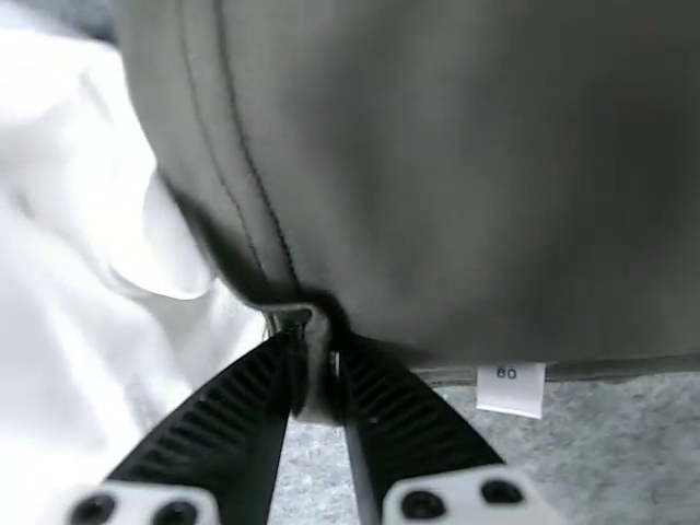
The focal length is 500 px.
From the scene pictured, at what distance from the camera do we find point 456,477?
0.077 m

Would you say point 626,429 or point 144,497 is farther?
point 626,429

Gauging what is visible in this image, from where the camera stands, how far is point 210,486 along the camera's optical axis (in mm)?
80

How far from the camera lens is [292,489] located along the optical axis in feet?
0.517

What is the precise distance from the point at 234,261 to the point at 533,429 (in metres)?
0.101

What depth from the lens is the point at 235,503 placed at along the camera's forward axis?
3.02 inches

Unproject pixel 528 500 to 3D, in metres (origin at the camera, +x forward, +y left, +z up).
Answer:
(0.073, -0.028, -0.035)

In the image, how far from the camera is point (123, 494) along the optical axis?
0.239 ft

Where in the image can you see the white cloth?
[77,286]

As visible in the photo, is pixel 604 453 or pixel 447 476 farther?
pixel 604 453

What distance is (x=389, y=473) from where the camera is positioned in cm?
8.3

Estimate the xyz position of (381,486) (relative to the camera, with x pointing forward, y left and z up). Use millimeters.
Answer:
(81, -7, -37)

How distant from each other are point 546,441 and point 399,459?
0.087 meters

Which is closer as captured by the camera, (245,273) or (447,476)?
(447,476)

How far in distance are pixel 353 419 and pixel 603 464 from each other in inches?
4.14

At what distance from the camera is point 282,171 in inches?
4.38

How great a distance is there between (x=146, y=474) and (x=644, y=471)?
0.155 meters

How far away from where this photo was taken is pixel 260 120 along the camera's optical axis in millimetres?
106

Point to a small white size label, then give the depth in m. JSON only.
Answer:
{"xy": [510, 387], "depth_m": 0.137}
